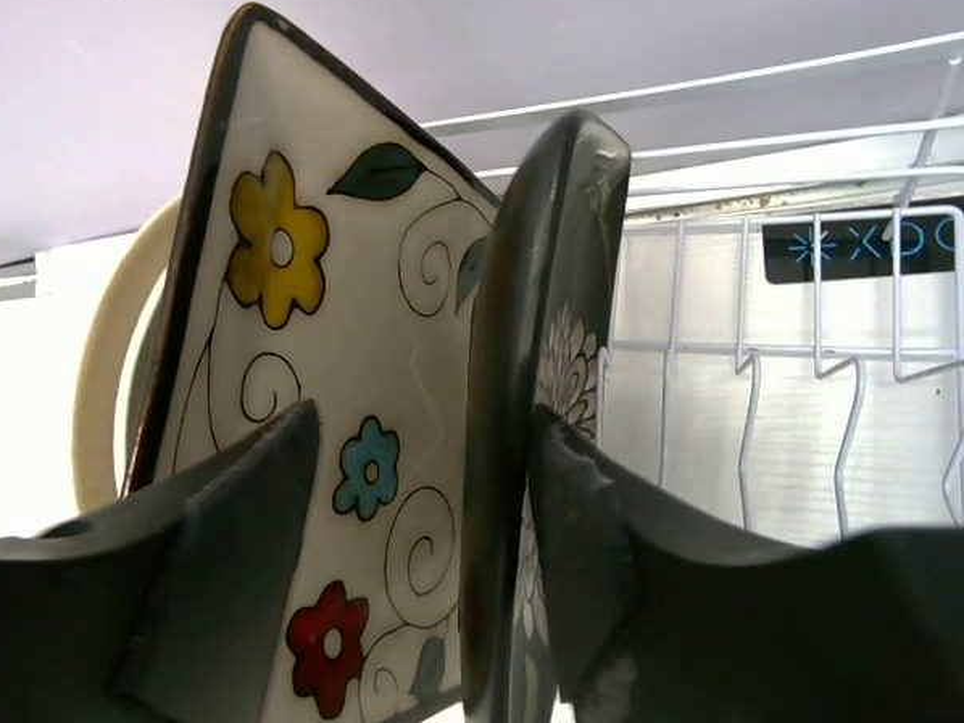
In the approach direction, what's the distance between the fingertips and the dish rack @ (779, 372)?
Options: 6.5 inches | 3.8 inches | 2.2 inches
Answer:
3.8 inches
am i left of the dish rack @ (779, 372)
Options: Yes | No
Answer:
Yes
